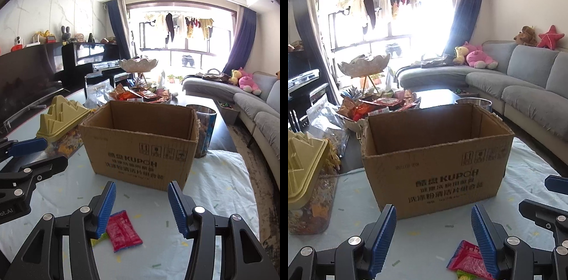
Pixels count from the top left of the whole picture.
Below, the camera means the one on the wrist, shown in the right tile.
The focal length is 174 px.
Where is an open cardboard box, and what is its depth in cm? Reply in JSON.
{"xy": [436, 166], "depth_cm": 24.7}
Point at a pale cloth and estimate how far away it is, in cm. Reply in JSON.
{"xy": [534, 175], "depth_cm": 38.6}
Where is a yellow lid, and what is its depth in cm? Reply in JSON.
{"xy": [292, 169], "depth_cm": 23.1}
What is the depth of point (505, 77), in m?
1.528
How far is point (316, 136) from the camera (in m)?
0.417
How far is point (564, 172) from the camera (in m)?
0.938
